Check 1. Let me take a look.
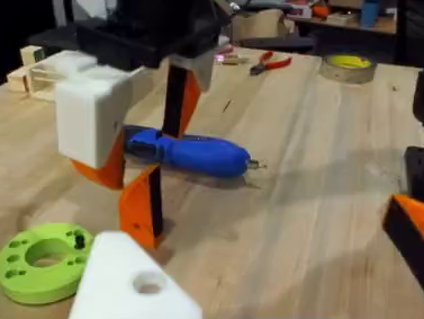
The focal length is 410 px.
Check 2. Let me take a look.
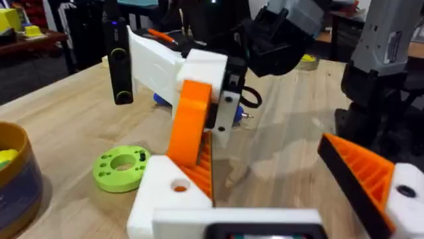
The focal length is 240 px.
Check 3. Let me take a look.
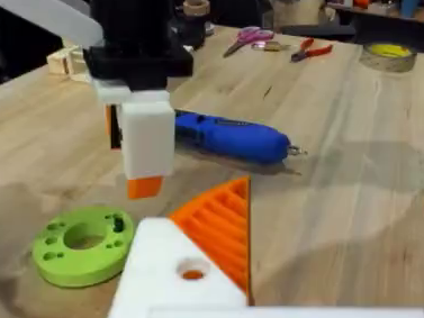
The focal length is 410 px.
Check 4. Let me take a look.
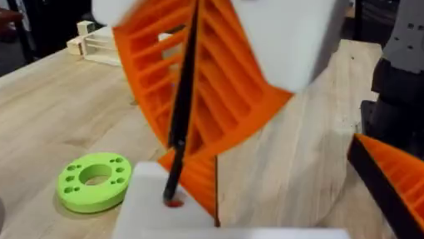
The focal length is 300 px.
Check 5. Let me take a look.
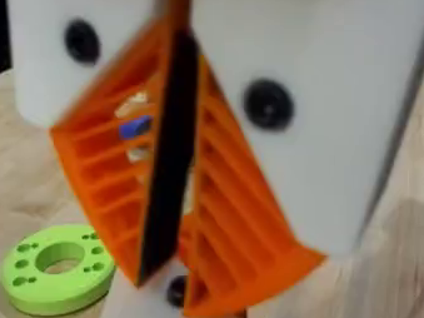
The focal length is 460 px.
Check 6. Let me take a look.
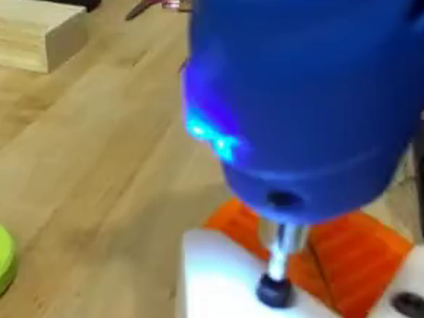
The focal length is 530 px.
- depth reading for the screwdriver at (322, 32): 9.2 centimeters.
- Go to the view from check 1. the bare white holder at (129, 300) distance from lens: 12.6 centimeters.
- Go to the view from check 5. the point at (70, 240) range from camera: 39.0 centimeters.
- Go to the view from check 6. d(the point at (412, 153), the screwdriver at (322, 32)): 49.1 centimeters.
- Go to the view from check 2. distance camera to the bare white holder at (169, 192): 14.1 centimeters.
